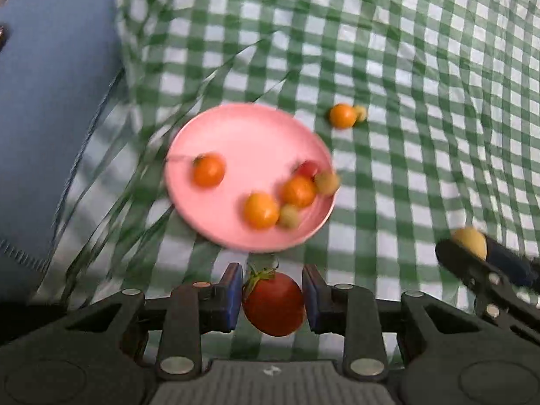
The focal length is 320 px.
Could you tell me the width of the orange fruit at pixel (x=261, y=211) (centimeters)? Answer in a sentence.
The orange fruit at pixel (x=261, y=211) is approximately 3.8 cm in width.
